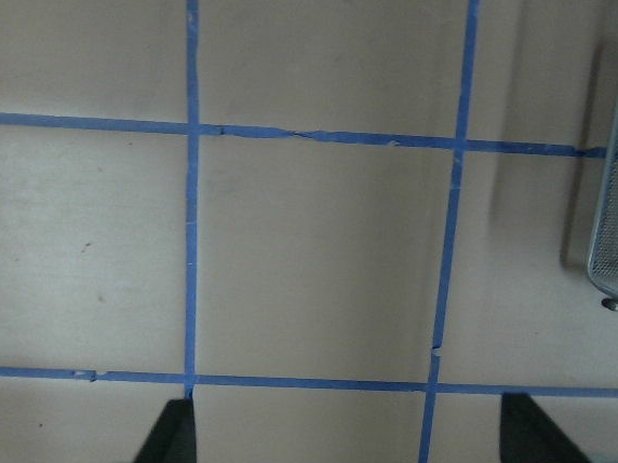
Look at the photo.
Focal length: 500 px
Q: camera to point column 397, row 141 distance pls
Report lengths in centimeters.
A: 44.8 cm
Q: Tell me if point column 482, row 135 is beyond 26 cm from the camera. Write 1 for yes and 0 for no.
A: 1
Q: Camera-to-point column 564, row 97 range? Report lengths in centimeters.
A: 44.5 cm
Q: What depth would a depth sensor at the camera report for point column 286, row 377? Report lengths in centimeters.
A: 49.4 cm
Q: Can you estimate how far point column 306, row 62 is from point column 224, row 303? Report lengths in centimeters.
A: 23.4 cm
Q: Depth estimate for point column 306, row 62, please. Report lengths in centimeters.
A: 43.1 cm
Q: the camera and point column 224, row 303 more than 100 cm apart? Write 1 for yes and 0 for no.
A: 0
